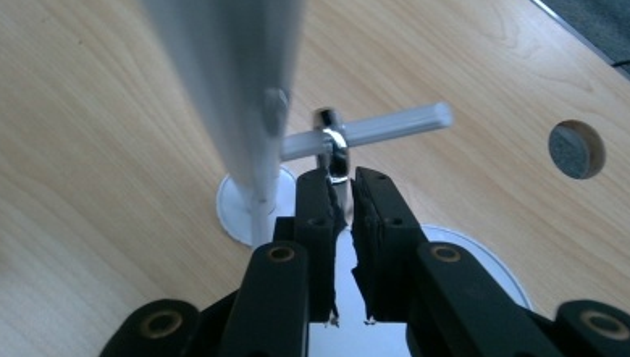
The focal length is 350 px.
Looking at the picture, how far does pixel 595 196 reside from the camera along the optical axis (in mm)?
276

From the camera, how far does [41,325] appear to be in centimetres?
21.8

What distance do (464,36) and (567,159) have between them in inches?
5.12

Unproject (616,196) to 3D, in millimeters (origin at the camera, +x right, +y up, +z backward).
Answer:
(238, -14, -278)

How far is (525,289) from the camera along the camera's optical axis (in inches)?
10.08

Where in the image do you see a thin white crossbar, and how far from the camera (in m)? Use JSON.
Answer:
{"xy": [390, 128], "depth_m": 0.100}

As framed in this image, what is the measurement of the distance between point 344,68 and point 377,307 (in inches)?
8.82

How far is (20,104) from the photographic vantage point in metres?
0.241

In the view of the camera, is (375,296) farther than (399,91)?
No

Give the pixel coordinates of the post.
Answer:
[236,81]

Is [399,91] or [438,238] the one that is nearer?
[438,238]

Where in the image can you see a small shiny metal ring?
(333, 151)

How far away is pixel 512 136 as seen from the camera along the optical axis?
0.277m

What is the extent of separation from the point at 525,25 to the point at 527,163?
121 mm

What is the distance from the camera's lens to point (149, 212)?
0.237 metres

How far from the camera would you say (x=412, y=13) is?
0.287 m

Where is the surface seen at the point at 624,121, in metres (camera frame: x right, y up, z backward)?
(0.256, 0.047, -0.291)

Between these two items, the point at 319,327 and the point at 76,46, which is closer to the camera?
the point at 319,327

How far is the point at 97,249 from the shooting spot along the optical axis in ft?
0.753
